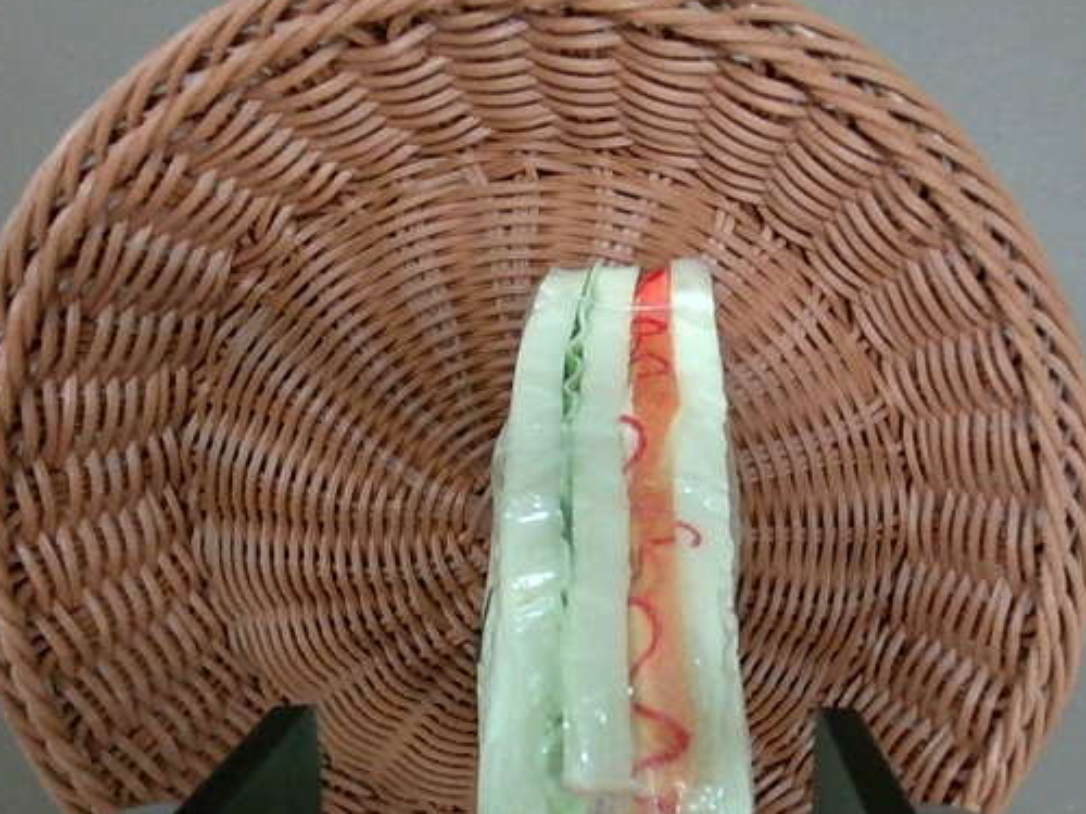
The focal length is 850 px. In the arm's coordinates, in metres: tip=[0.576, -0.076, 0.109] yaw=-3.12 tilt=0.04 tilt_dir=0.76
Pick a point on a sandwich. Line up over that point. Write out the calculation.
Sandwich: pixel (620, 571)
Spot straight below the gripper: (573, 721)
Error right in the picture ≈ 0.009 m
Error up in the picture ≈ 0.027 m
Picture right, in the arm's axes = (cos(yaw), sin(yaw)) = (cos(-3.12), sin(-3.12)) = (-1.000, -0.022)
Picture up, in the arm's axes = (-sin(yaw), cos(yaw)) = (0.022, -1.000)
Move = error right × picture right + error up × picture up = 0.009 × (-1.000, -0.022) + 0.027 × (0.022, -1.000) = (-0.008, -0.027) m
Goal = tip + move = (0.576, -0.076) + (-0.008, -0.027) = (0.568, -0.103) m
Distance to move = √((-0.008)² + (-0.027)²) = 0.028 m
Lined up to begin with (within 0.02 m)? 0.028 ≥ 0.02, so no
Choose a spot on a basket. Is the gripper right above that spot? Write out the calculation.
Basket: pixel (218, 354)
Spot straight below the gripper: (573, 721)
Error right in the picture ≈ -0.115 m
Error up in the picture ≈ 0.064 m
Picture right, in the arm's axes = (cos(yaw), sin(yaw)) = (cos(-3.12), sin(-3.12)) = (-1.000, -0.022)
Picture up, in the arm's axes = (-sin(yaw), cos(yaw)) = (0.022, -1.000)
Move = error right × picture right + error up × picture up = -0.115 × (-1.000, -0.022) + 0.064 × (0.022, -1.000) = (0.116, -0.061) m
Goal = tip + move = (0.576, -0.076) + (0.116, -0.061) = (0.692, -0.137) m
Distance to move = √(0.116² + (-0.061)²) = 0.131 m
Lined up (within 0.02 m)? 0.131 ≥ 0.02, so no
